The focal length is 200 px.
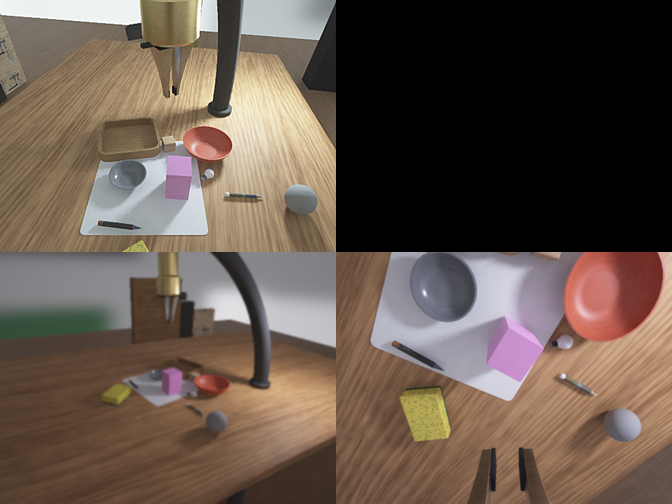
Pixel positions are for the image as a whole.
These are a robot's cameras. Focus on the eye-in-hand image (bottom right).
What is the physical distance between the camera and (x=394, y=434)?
1.433 ft

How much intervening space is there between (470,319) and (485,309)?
0.100ft

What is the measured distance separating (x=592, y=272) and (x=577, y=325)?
3.19 inches

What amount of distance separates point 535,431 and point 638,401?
0.745 ft

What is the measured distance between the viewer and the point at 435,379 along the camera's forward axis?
385 millimetres

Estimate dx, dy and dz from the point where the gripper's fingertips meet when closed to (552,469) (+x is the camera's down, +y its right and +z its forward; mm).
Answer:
(190, 120, 406)

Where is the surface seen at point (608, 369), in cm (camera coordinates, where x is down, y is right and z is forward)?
(-1.7, 20.3, 39.4)

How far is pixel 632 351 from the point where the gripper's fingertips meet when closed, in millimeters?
377

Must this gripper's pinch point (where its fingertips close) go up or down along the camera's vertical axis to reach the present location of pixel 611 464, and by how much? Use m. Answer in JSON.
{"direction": "down", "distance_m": 0.181}

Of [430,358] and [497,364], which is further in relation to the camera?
[430,358]

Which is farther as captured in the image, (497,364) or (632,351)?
(632,351)

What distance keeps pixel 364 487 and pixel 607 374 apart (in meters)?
0.63

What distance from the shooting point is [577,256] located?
12.02 inches

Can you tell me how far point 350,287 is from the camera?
0.31 meters

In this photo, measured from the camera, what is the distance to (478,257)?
0.981ft

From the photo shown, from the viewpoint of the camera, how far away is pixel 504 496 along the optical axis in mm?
549

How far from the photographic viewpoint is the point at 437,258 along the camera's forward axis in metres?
0.28

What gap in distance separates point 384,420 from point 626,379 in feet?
1.64

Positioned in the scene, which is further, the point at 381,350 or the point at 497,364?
the point at 381,350

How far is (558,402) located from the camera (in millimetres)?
423

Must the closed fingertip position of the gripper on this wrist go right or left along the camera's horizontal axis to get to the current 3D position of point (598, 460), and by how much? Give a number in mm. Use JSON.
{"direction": "right", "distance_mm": 234}

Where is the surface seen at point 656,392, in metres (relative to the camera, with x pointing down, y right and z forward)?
(0.030, 0.320, 0.425)

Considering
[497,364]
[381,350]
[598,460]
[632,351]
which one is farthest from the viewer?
[598,460]

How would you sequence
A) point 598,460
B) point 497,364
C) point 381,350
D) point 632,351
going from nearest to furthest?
point 497,364
point 381,350
point 632,351
point 598,460

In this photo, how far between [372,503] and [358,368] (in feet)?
1.29

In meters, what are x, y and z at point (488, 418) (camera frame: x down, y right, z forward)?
(0.086, -0.032, 0.431)

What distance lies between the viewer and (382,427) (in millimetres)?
427
